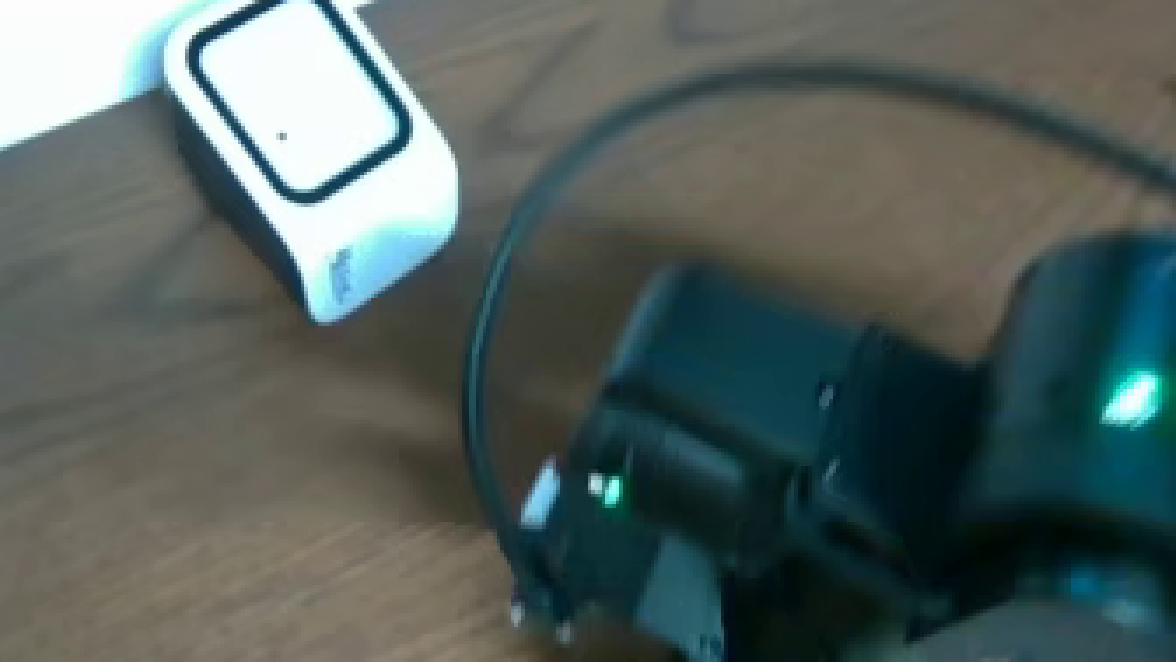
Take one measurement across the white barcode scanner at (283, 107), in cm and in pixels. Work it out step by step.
Physical size ≈ 13.8 cm
Edge pixels: (213, 6), (401, 276)
Size in the image = sqrt((401 - 213)^2 + (276 - 6)^2) = 329 px
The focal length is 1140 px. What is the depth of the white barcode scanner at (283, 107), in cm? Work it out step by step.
Distance from the camera = focal length * physical size / size in the image = 1140 * 13.8 / 329 = 47.8 cm
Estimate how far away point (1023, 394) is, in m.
0.229
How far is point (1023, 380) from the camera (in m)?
0.231
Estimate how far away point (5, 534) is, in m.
0.468
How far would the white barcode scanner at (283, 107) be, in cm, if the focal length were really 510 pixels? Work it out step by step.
Distance from the camera = focal length * physical size / size in the image = 510 * 13.8 / 329 = 21.4 cm
